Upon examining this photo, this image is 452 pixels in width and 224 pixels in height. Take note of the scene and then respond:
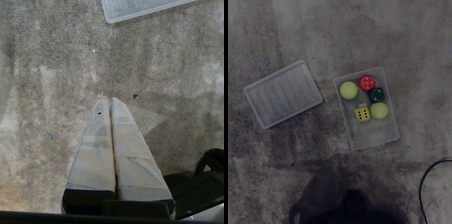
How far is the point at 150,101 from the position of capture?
0.535 metres

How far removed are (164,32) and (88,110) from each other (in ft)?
0.872

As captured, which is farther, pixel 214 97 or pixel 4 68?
pixel 214 97

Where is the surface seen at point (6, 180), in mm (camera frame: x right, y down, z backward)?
(-312, 205, -557)

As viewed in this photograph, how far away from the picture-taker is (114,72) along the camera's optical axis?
510mm

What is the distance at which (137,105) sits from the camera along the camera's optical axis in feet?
1.754

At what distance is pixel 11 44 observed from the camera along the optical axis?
474 mm

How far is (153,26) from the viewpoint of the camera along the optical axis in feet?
1.615

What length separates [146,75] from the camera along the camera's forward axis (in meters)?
0.518

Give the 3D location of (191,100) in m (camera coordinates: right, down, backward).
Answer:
(0.203, -0.030, -0.542)

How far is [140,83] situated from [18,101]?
32.3 cm

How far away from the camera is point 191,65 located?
52.1 centimetres

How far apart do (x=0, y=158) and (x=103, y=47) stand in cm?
41.9

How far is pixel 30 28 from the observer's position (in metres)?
0.470

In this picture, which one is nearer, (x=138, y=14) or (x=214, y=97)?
(x=138, y=14)

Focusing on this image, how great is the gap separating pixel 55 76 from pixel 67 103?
0.242 feet

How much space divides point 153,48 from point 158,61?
3.4cm

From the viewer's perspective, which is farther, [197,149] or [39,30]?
[197,149]

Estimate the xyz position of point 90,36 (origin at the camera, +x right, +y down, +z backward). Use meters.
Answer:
(-0.054, -0.184, -0.486)

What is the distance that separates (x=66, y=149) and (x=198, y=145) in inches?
14.33

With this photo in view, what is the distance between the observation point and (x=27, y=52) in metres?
0.482
